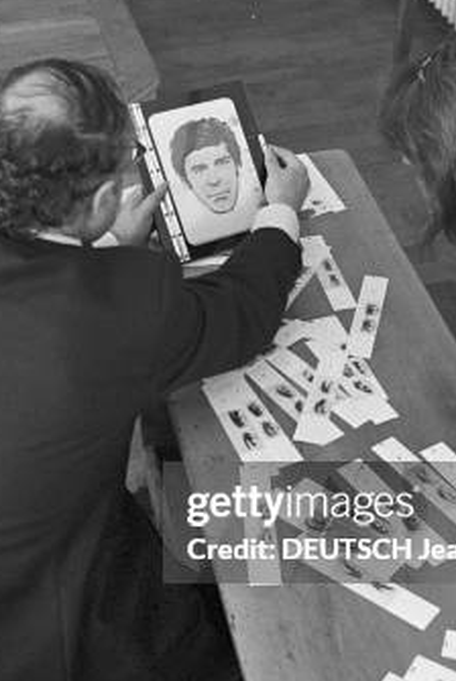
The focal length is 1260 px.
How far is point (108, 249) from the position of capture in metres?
1.74

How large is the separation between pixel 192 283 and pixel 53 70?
0.38m

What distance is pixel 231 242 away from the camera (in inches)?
86.3

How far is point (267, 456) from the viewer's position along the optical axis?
1.84m

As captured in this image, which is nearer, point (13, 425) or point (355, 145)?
point (13, 425)

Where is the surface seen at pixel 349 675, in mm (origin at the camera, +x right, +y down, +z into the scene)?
(147, 407, 1534)

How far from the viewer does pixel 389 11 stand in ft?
16.7

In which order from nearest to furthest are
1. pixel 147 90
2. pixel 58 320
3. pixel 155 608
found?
pixel 58 320 < pixel 155 608 < pixel 147 90

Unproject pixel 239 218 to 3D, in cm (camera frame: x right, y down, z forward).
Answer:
(2, -21, 219)

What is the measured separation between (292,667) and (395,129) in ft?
2.78

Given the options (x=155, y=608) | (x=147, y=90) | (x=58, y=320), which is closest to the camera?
(x=58, y=320)

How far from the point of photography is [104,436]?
169 centimetres

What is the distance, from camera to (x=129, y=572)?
1887 mm

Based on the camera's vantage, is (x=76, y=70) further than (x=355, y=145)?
No

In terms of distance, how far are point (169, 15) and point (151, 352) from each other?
11.9ft

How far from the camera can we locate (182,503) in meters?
2.21

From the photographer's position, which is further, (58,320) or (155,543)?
(155,543)

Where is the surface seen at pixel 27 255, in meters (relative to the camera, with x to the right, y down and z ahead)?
(-0.26, -0.11, 1.65)

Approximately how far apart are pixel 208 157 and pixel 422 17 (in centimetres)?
314

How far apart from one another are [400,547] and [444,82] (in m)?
0.69

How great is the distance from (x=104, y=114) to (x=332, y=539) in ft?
2.20

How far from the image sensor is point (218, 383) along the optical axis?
196 centimetres

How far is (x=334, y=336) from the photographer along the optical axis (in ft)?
6.71
